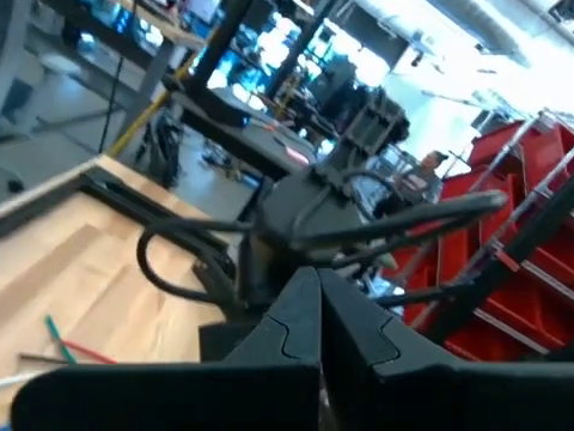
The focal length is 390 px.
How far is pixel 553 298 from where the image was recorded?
2.202m

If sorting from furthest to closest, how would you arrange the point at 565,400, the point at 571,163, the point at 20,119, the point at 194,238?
the point at 571,163
the point at 20,119
the point at 194,238
the point at 565,400

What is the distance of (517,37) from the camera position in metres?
3.712

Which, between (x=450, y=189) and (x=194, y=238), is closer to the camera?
(x=194, y=238)

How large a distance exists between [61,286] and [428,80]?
4734 millimetres

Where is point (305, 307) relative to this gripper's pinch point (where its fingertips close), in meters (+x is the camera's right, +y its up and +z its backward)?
(-0.005, 0.002, 0.031)

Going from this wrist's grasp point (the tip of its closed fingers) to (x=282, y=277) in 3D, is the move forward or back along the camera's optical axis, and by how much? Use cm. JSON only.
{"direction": "forward", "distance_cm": 18.3}

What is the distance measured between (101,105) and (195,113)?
8.356 feet

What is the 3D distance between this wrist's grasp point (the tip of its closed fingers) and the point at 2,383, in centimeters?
38.7

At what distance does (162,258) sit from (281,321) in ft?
2.033

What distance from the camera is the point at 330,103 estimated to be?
3.467 m

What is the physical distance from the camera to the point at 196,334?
0.549 meters

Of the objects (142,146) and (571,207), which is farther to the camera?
(142,146)

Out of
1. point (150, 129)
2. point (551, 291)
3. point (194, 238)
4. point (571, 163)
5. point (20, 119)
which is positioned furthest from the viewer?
point (150, 129)

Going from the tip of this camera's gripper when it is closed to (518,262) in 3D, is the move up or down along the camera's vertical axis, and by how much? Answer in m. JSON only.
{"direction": "down", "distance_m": 0.066}

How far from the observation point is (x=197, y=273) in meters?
0.663

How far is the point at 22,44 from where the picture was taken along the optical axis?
1.288m

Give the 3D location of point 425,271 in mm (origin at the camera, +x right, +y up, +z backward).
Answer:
(852, -344, -2398)

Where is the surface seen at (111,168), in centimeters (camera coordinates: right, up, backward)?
(-35.8, 9.6, -78.7)

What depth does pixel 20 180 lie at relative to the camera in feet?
5.795

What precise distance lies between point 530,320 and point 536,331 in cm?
6.8

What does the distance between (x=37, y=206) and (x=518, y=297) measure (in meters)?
2.360

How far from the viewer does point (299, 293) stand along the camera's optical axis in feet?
0.281

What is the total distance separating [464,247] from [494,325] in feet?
1.462

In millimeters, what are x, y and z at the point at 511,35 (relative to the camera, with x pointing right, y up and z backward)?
(2149, 1726, -3722)

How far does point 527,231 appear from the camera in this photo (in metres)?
0.697

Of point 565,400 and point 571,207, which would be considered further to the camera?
point 571,207
